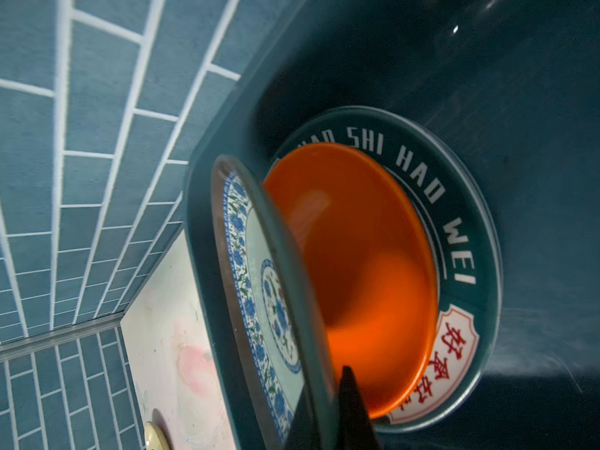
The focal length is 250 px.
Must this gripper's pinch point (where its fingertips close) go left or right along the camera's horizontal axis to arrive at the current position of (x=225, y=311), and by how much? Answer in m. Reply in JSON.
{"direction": "left", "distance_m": 0.067}

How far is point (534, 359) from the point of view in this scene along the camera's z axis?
11.3cm

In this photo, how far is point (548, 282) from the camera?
107mm

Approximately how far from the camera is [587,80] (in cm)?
9.5

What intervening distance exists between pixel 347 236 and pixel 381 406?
82 millimetres

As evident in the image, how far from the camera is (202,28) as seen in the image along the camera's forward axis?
0.630 feet

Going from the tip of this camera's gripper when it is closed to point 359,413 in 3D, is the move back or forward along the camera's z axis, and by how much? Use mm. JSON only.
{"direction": "back", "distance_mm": 26}

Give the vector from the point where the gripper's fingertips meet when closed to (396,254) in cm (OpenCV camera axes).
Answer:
(3.6, -4.0, 2.0)

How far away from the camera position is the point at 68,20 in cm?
16.7

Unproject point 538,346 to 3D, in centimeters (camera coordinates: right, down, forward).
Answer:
(11.6, 5.5, 11.1)

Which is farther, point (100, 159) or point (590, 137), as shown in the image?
point (100, 159)

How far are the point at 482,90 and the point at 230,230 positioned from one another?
0.511 ft

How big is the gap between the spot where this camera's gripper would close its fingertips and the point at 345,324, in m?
0.05

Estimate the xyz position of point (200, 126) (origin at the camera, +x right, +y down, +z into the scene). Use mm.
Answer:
(-103, -96, 278)

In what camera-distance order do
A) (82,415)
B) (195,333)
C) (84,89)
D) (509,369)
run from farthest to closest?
(82,415), (195,333), (84,89), (509,369)

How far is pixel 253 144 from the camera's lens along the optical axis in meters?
0.18

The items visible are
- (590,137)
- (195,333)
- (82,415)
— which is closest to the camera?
(590,137)

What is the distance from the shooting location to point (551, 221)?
0.10m

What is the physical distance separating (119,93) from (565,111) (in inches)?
11.32

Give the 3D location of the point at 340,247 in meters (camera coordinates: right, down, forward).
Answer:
(0.023, 0.012, 0.138)

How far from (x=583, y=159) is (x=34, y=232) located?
496 millimetres

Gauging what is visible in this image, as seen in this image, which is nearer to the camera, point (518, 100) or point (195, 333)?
point (518, 100)

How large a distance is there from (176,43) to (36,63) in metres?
0.09

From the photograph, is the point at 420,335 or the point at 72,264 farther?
the point at 72,264

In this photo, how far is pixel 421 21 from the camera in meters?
0.12

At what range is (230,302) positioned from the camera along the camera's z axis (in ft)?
0.59

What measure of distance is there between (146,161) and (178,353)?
328 mm
